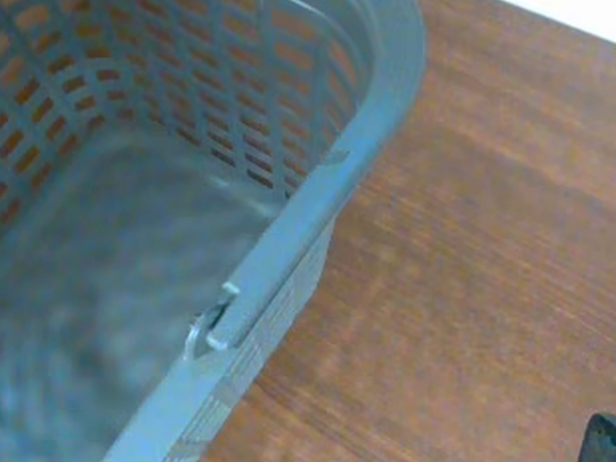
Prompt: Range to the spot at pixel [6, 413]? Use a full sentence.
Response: Seen from the camera, the spot at pixel [6, 413] lies at a depth of 45.5 centimeters.

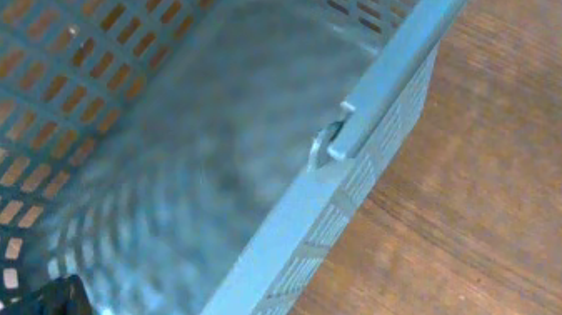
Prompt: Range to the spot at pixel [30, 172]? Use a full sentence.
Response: Seen from the camera, the spot at pixel [30, 172] lies at a depth of 47.8 centimeters.

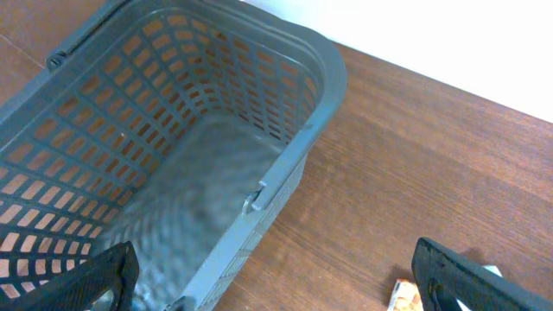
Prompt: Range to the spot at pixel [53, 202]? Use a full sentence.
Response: Seen from the camera, the spot at pixel [53, 202] lies at a depth of 37.1 centimeters.

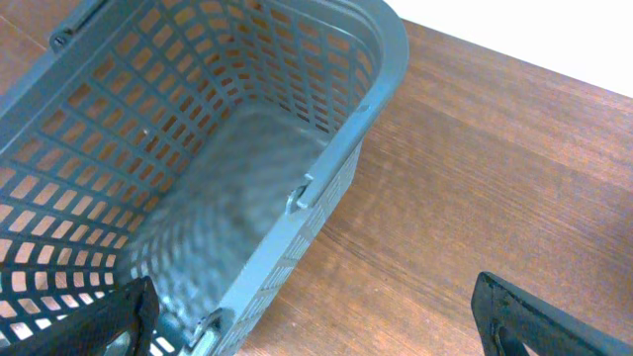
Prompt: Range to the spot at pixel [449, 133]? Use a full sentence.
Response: Seen from the camera, the spot at pixel [449, 133] lies at a depth of 51.0 centimeters.

